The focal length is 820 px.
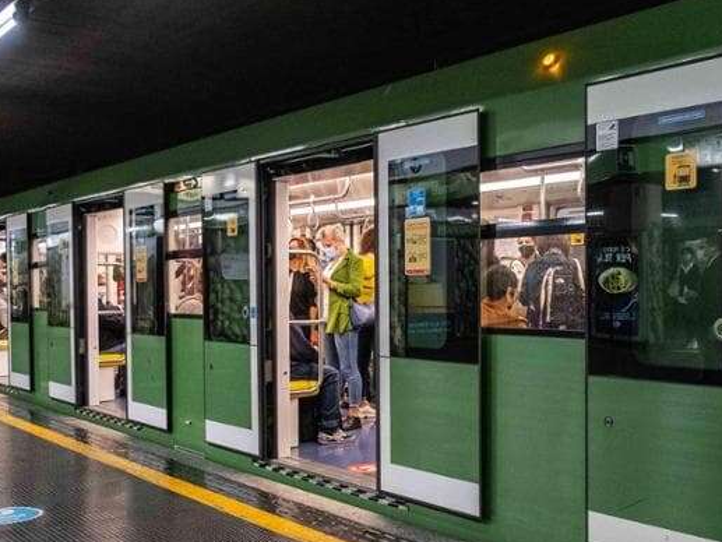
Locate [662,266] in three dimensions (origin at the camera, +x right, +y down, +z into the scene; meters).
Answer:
(1.26, -0.02, 3.45)

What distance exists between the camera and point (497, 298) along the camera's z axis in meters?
4.21

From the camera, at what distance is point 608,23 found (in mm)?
3734

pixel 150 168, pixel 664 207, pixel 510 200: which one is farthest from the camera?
pixel 150 168

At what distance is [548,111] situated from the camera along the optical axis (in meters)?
3.92

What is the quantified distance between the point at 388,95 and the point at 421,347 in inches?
59.0

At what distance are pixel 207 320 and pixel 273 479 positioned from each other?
1.42 metres

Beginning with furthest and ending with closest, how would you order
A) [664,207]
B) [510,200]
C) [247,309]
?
[247,309], [510,200], [664,207]

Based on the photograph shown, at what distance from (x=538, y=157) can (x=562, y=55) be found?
489 millimetres

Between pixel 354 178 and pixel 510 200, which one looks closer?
pixel 510 200

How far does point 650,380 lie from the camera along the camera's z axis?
347cm

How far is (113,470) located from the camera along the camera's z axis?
6235 millimetres

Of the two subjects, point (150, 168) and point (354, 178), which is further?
point (354, 178)

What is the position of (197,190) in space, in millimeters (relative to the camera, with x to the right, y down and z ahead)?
(-1349, -663, 6725)

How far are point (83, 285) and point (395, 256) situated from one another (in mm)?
5134

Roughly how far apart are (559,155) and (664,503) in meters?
1.60

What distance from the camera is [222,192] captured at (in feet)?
20.7

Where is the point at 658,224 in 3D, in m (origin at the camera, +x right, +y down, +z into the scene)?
(1.25, -0.20, 3.46)

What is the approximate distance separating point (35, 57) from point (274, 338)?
8.74ft

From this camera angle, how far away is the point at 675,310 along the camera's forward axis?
3405 millimetres

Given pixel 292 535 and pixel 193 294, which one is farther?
pixel 193 294

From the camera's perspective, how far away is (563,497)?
12.7ft

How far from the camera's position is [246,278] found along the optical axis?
6.05m
